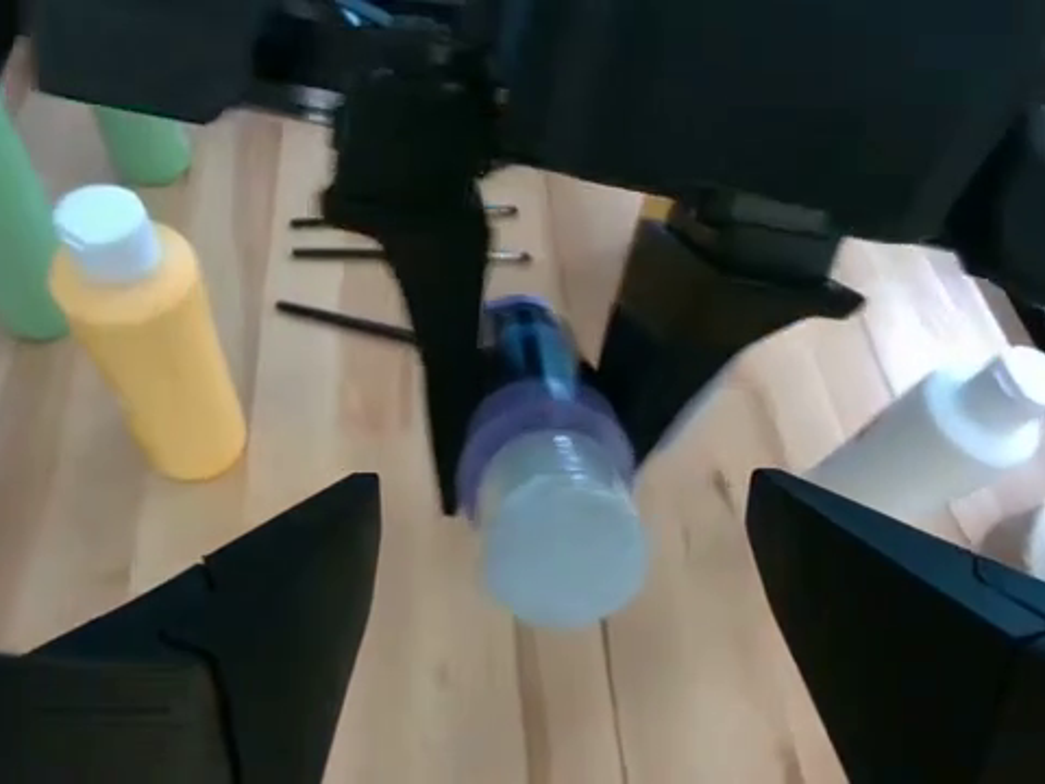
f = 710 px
Who's closer to the camera, the white cap near <105, 225> or the white-capped bottle near <950, 436>?

The white cap is closer.

Quick check: width of the white cap near <105, 225>?

Close to 2.6 centimetres.

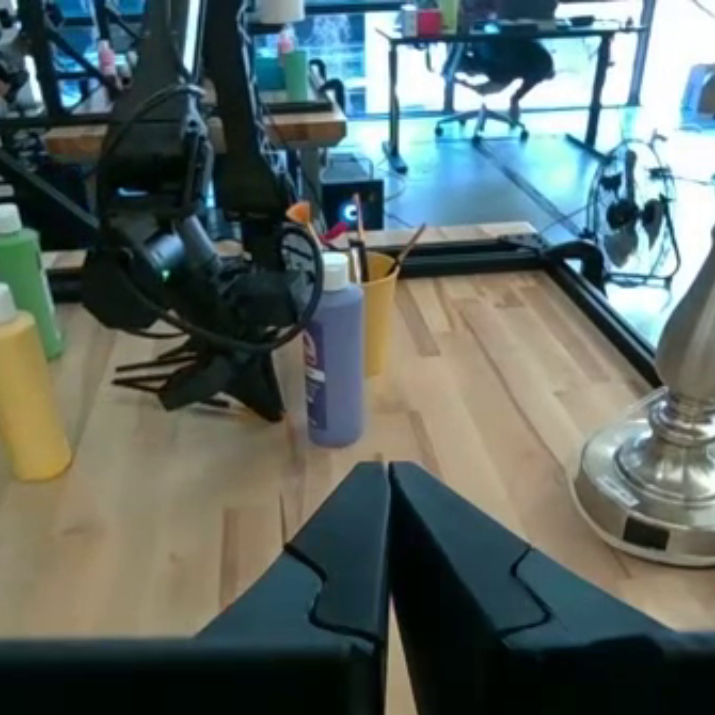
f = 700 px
Who's closer to the camera, the blue-purple bottle near <334, 334> or the yellow cup near <383, 316>?

The blue-purple bottle is closer.

Quick check: width of the blue-purple bottle near <334, 334>?

Close to 4.8 centimetres.

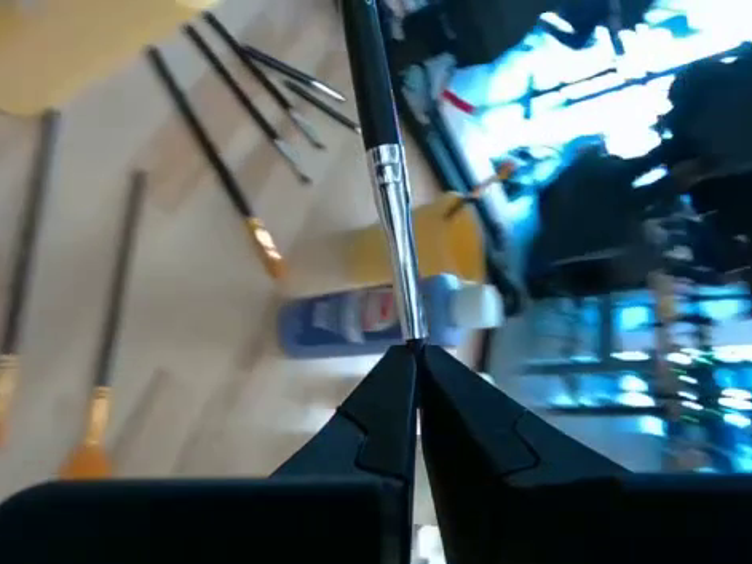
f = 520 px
Who's closer to the camera, the thin paintbrush near <5, 374> or the white cap near <478, 304>?

The thin paintbrush is closer.

